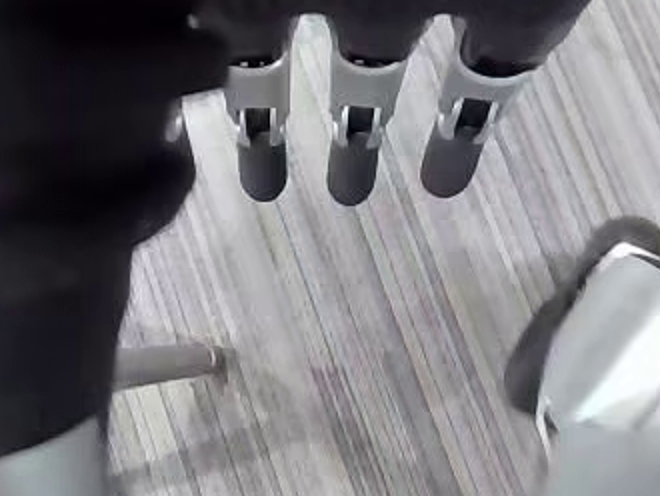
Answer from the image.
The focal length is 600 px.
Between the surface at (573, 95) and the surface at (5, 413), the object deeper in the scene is the surface at (573, 95).
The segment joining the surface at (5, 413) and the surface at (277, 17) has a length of 63 mm.
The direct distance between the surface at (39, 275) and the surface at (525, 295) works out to 544 mm.
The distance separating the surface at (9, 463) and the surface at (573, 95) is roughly 574 mm.
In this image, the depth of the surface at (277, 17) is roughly 86 mm.
